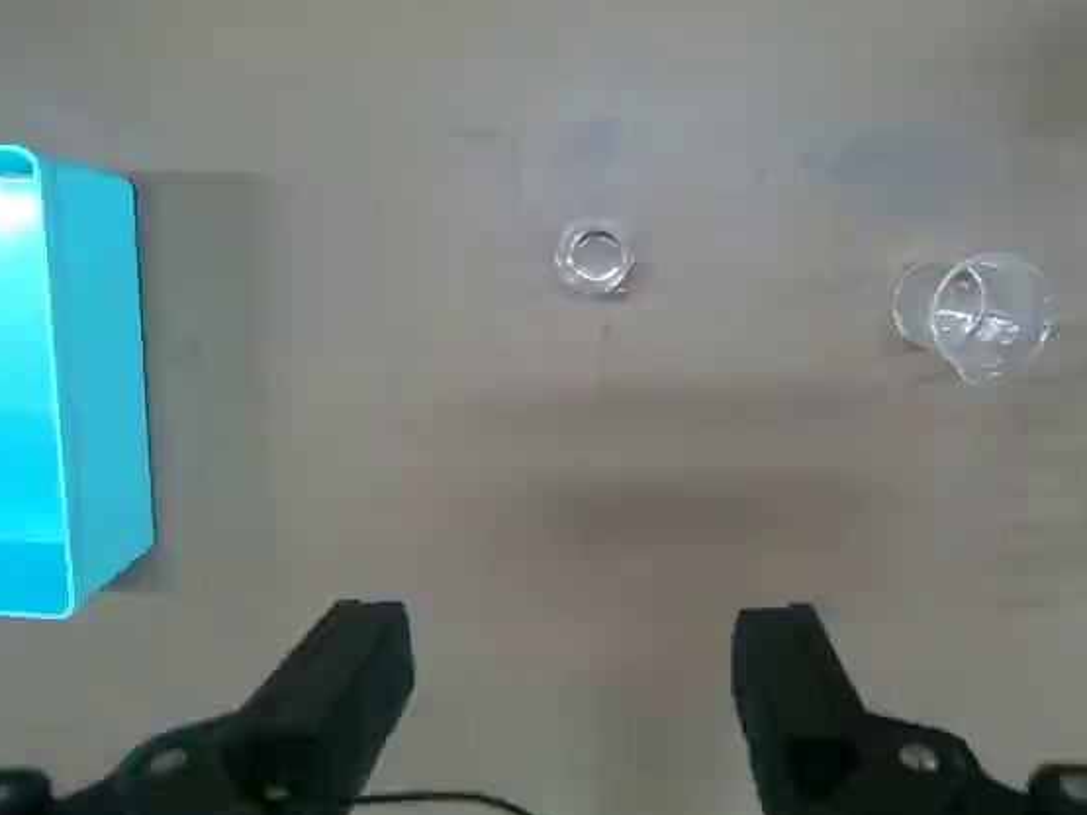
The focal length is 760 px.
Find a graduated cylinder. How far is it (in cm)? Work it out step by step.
Pixel: (976, 316)
Opposite edges: (898, 330), (1045, 309)
Size in the image = √((1045 − 898)² + (330 − 309)²) = 148 px
Physical size ≈ 11.2 cm
Distance from the camera = focal length × physical size / size in the image = 760 × 11.2 / 148 = 57.5 cm
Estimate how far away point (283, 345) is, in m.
0.59
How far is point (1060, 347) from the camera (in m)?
0.57
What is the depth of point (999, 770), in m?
0.64
